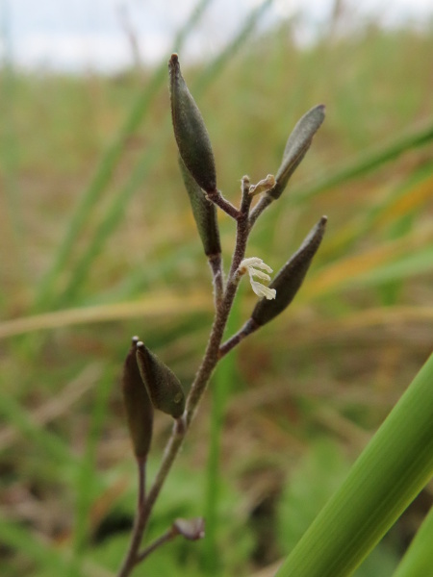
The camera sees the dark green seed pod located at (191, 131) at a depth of 6 centimeters.
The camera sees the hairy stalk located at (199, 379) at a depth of 6 centimeters.
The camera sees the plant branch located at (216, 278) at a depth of 6 centimeters.
